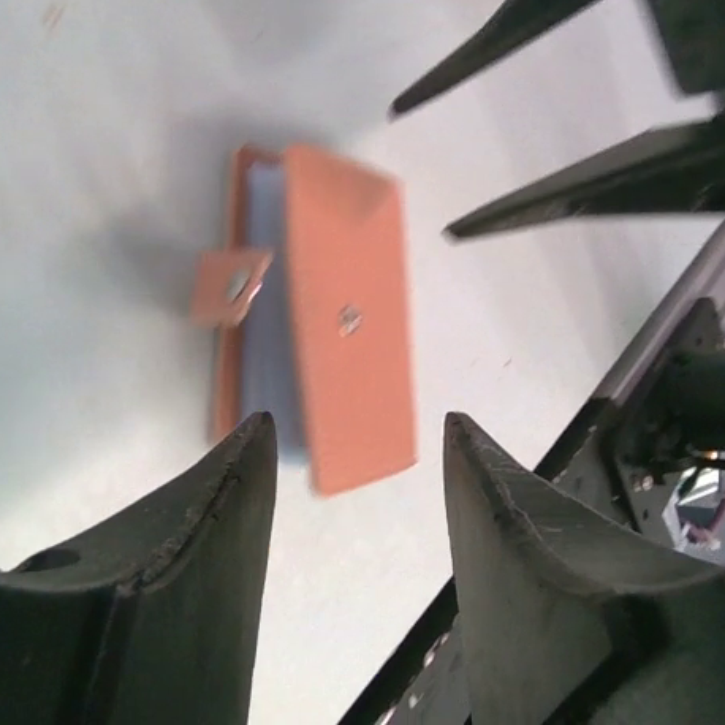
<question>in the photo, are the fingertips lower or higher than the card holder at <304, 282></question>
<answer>lower</answer>
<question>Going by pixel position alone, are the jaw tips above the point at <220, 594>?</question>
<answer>yes</answer>
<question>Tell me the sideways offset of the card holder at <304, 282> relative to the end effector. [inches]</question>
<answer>0.6 to the left</answer>
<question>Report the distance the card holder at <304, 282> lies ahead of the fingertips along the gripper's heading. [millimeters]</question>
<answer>61</answer>
